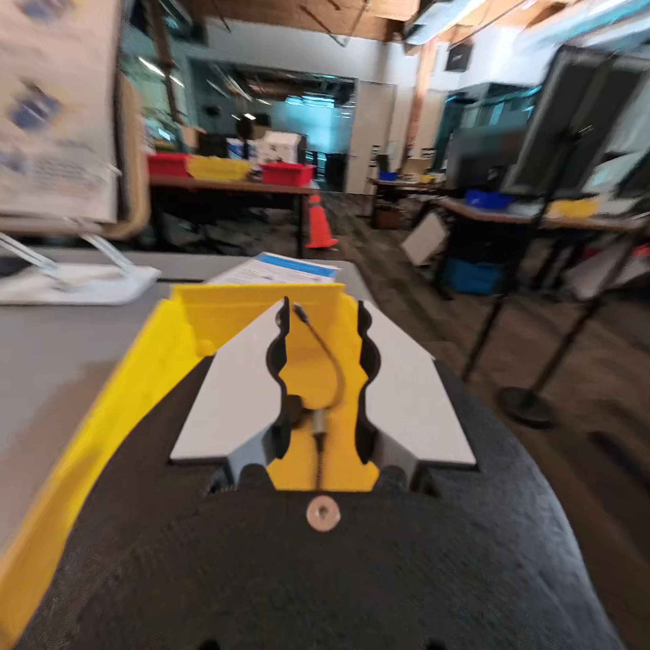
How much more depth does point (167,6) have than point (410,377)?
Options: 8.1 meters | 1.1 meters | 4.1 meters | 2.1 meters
4.1 meters
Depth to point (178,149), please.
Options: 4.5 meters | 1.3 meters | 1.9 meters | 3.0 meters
3.0 meters
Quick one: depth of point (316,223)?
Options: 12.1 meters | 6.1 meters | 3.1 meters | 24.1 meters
3.1 meters
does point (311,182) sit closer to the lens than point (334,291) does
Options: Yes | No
No
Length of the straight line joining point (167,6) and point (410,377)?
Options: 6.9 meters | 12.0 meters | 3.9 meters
6.9 meters
